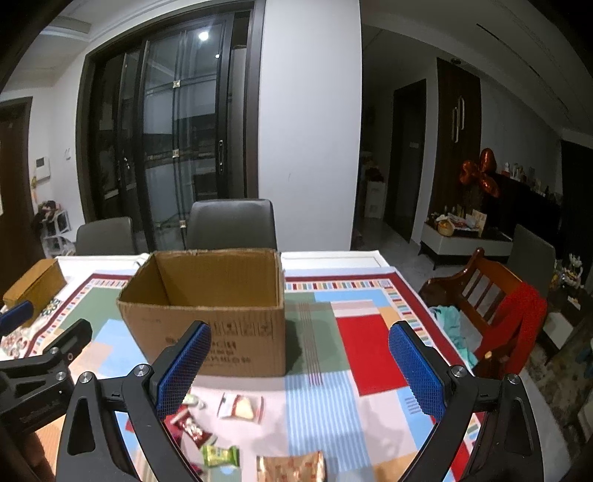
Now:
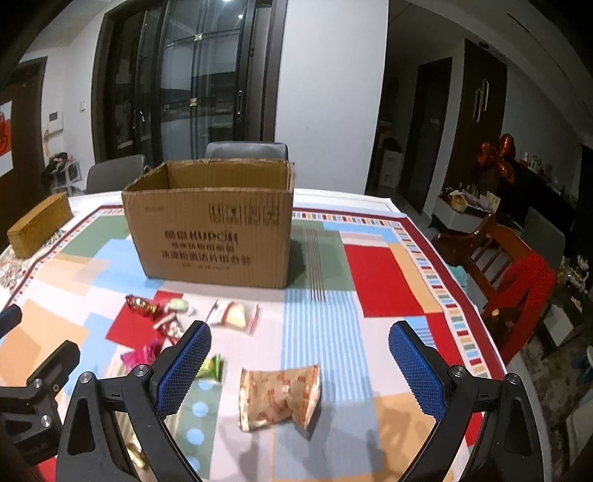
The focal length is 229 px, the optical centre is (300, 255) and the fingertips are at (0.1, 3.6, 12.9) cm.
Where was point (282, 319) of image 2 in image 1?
[286, 408]
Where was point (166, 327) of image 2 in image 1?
[183, 423]
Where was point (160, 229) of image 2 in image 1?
[160, 335]
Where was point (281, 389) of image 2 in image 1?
[292, 474]
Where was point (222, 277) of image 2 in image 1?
[225, 370]
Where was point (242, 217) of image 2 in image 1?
[238, 330]
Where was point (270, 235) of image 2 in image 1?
[266, 342]
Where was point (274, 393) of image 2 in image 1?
[287, 477]
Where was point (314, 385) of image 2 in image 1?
[319, 467]
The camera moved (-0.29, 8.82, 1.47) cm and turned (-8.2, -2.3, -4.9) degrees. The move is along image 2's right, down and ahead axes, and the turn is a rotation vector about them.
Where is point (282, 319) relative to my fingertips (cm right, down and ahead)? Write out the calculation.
In image 1: (286, 408)
Lens distortion: too large to triangulate
Depth ≈ 28.0 cm
Right of the camera ≈ -2.2 cm
Down from the camera ≈ 8.1 cm
From the fingertips = (right, down, depth) - fingertips = (-2.2, 8.1, 28.0) - (0.1, 3.6, 12.9) = (-2.3, 4.5, 15.1) cm
Is that point where the fingertips would close? no
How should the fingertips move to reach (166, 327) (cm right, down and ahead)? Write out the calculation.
In image 1: (183, 423)
Lens distortion: too large to triangulate
Depth ≈ 22.5 cm
Right of the camera ≈ -15.5 cm
Down from the camera ≈ 8.4 cm
From the fingertips = (right, down, depth) - fingertips = (-15.5, 8.4, 22.5) - (0.1, 3.6, 12.9) = (-15.6, 4.8, 9.6) cm
Is that point where the fingertips would close? no
